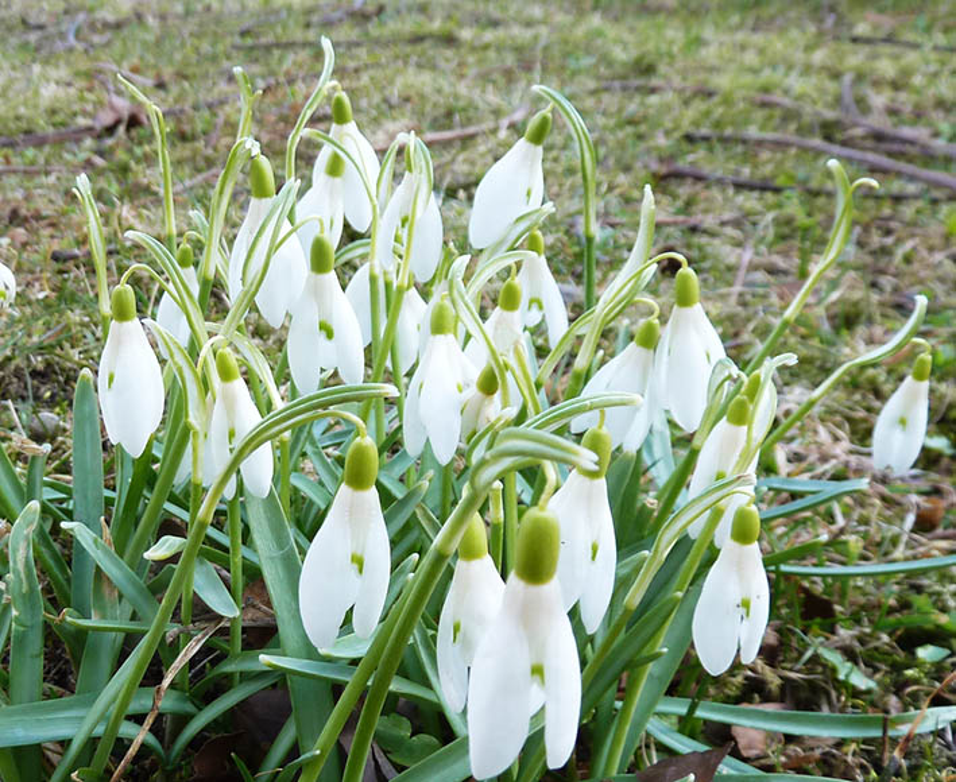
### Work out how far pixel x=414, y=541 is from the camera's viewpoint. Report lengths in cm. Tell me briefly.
Roughly 23.6 cm.

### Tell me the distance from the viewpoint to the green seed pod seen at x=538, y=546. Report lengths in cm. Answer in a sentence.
The depth is 15.5 cm.

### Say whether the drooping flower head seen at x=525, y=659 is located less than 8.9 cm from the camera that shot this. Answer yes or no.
No.

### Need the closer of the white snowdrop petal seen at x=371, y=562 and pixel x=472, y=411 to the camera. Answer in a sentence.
The white snowdrop petal seen at x=371, y=562 is closer to the camera.

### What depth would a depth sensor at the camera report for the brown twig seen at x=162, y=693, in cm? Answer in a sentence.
The depth is 20.4 cm.

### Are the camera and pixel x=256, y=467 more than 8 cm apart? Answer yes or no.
Yes.

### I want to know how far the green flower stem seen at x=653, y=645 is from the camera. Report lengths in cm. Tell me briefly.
Approximately 21.3 cm.

